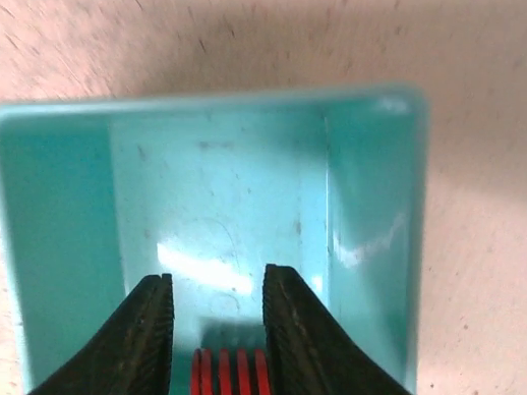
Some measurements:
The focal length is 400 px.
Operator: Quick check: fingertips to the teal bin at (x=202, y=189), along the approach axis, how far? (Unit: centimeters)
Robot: 7.1
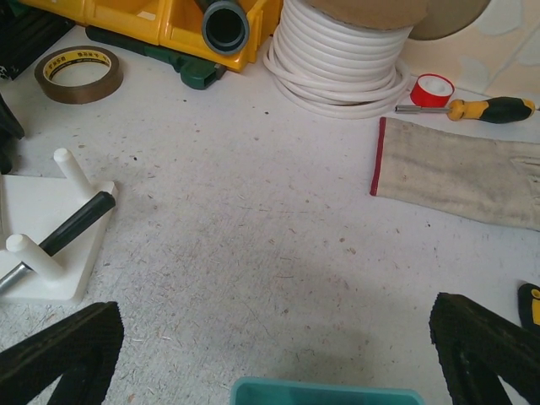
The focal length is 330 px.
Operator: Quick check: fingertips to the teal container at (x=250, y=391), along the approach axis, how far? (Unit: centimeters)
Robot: 5.2
